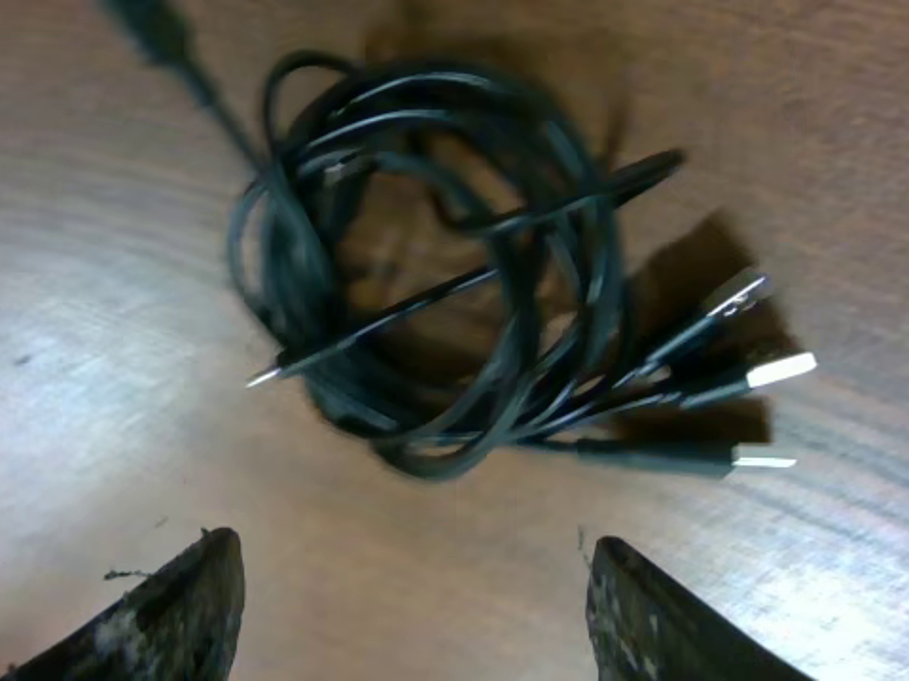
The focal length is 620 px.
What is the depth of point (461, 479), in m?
0.18
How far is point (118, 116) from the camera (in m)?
0.18
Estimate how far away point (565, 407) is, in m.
0.15
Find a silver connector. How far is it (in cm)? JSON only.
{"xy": [735, 296], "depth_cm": 14.5}
